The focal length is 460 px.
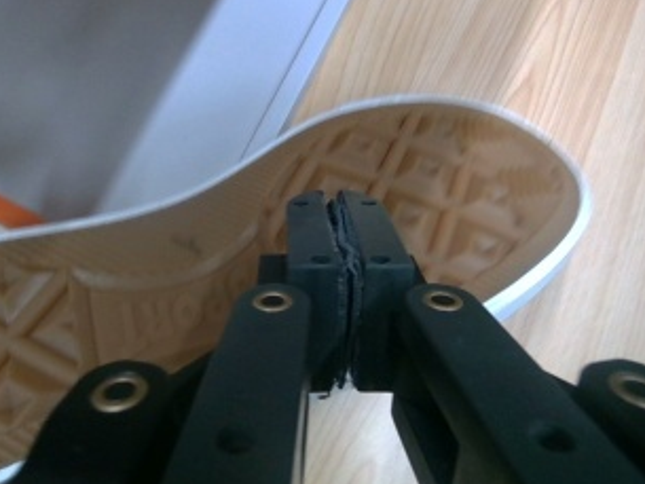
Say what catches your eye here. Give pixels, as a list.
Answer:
- sole (172,305)

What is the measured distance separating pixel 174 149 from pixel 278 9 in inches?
3.34

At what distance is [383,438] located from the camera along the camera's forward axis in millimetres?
183

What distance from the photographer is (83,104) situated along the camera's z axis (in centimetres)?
19.4

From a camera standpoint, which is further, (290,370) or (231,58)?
(231,58)

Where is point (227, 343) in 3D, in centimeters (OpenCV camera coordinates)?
(-1.4, 1.5, 6.8)

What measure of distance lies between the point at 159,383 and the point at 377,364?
0.146 ft

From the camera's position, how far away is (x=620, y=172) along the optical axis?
224 mm

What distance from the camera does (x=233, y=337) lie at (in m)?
0.07

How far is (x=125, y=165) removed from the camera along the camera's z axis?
0.625ft

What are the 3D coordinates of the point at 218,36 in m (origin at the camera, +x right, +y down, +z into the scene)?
(-0.048, -0.095, 0.210)

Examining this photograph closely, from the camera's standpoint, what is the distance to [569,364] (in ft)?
0.65

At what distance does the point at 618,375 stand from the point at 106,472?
6.8 centimetres

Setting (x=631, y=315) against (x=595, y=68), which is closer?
(x=631, y=315)

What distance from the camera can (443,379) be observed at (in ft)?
0.21

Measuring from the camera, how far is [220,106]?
0.20 meters

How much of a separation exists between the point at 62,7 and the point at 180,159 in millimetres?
94

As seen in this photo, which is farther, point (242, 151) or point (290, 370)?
point (242, 151)
